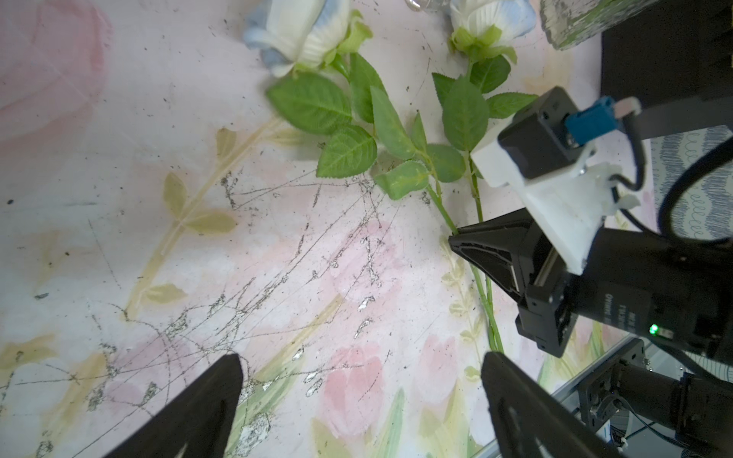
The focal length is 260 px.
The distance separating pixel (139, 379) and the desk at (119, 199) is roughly 103 millimeters.
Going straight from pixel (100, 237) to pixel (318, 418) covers 191 millimeters.
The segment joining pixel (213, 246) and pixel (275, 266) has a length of 43 millimeters.
